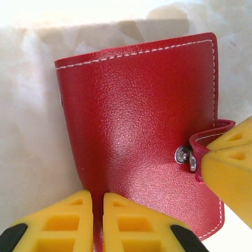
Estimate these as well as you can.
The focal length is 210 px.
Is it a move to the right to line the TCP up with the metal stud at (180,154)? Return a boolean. true
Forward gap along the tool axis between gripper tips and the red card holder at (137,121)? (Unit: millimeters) 5 millimeters more.
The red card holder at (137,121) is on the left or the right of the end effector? Right, that's it.
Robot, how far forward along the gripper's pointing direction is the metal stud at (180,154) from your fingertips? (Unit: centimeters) 0.9 centimeters along the approach axis.
